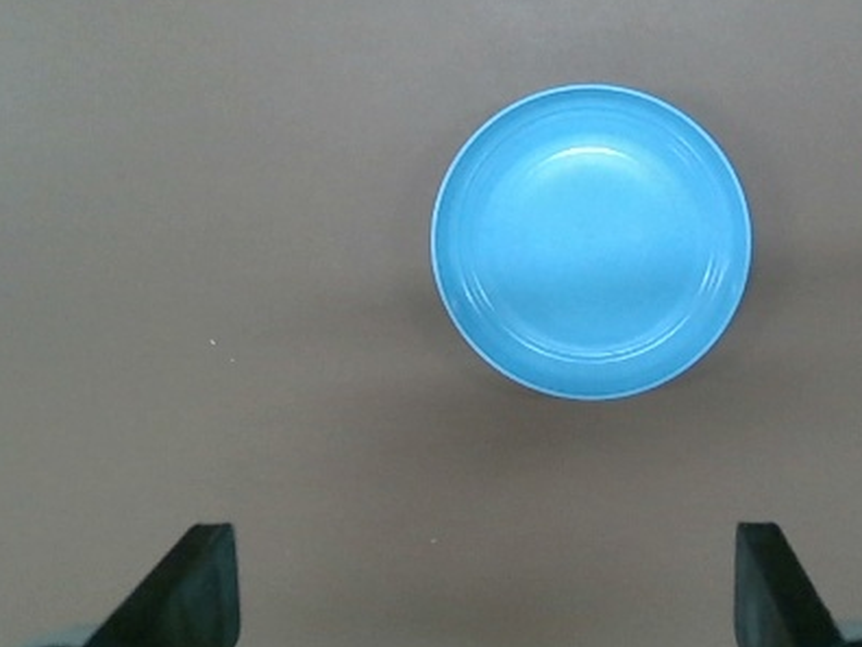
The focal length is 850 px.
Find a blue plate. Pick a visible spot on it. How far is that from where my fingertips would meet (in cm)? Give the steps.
Where the fingertips would meet: pixel (489, 541), depth: about 16.4 cm
Blue plate: pixel (590, 245), depth: about 54.2 cm
Ahead = object depth - fingertip depth = 54.2 - 16.4 = 37.8 cm
Right of the fingertips: about 4.2 cm
Down from the fingertips: about -4.8 cm
Distance = sqrt(ahead^2 + right^2 + down^2) = sqrt(37.8^2 + 4.2^2 + (-4.8)^2) = 38.3 cm
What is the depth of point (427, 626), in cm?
59.0
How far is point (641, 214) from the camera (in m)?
0.537
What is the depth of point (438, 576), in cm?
58.4
